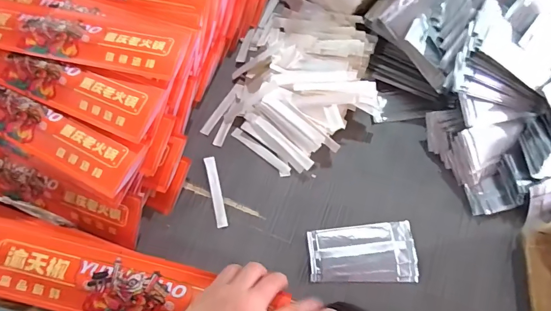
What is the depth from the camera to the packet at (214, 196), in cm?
46.3
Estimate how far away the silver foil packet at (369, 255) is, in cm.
43.2
